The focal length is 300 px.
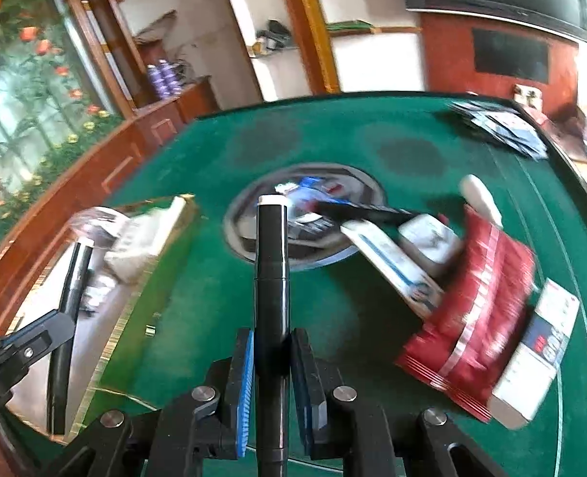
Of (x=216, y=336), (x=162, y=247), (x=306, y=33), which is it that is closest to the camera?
(x=216, y=336)

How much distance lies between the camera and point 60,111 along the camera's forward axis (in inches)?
36.36

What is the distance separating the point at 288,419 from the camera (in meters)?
0.108

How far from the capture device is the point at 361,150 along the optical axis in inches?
16.65

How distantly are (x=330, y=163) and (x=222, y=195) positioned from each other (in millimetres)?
161

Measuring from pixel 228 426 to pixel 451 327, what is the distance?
161 millimetres

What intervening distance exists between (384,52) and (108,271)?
5.196 ft

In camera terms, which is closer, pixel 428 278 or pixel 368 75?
pixel 428 278

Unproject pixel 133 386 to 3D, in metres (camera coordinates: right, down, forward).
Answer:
(-0.145, 0.134, 0.218)

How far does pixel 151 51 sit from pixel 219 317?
1734 millimetres

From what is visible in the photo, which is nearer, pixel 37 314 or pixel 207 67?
pixel 37 314

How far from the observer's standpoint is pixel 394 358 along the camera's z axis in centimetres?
19.8

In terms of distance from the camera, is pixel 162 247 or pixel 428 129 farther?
pixel 428 129

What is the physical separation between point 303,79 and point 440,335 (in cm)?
157.5

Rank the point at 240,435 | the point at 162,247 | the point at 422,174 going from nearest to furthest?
the point at 240,435
the point at 162,247
the point at 422,174

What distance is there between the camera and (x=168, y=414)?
6.1 cm

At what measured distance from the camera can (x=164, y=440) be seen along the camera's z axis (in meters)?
0.051

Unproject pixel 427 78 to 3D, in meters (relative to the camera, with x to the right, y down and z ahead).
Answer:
(0.736, -0.868, 1.315)

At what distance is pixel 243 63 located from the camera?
1.515 metres

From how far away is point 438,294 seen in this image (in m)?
0.208

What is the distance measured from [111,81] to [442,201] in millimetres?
1498

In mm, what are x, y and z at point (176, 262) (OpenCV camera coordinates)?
(-125, 25, 302)

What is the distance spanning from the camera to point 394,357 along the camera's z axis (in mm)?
198
